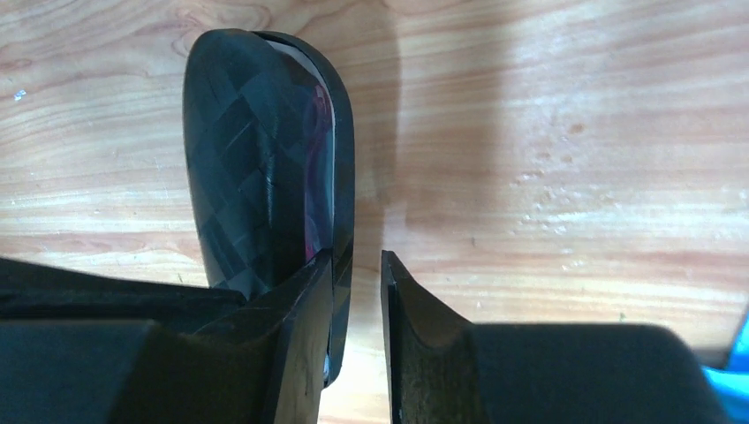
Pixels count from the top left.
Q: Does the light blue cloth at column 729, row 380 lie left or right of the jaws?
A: right
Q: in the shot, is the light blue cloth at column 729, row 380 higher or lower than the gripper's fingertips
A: lower
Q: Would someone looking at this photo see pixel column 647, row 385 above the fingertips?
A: no
